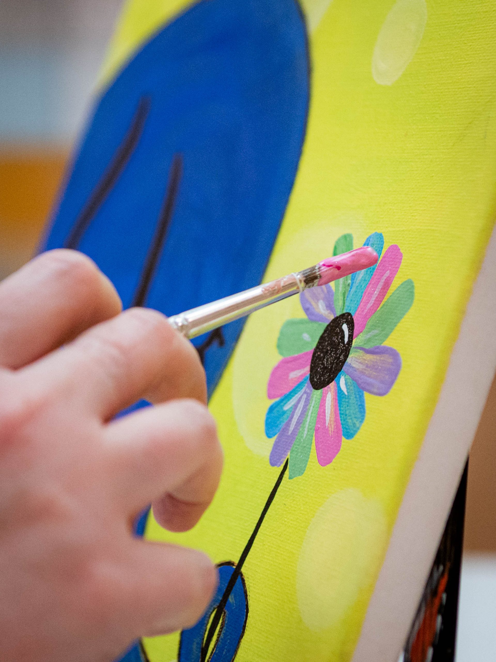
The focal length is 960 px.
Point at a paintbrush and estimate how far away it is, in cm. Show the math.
Position in the image: (270, 292)
Opposite edges: (175, 328), (375, 252)
Size in pixels = sqrt((375 - 175)^2 + (328 - 252)^2) = 214 px
Real size ≈ 5.2 cm
Distance = focal length * real size / size in pixels = 960 * 5.2 / 214 = 23.3 cm
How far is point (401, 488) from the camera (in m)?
0.223
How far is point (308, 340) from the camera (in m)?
0.262
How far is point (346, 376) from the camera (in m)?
0.245
